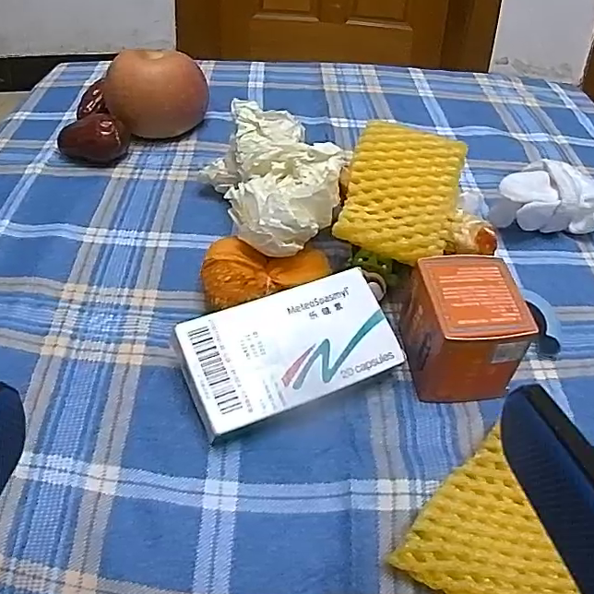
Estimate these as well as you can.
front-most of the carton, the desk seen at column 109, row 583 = The desk
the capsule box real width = 4.7 centimeters
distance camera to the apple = 37.5 centimeters
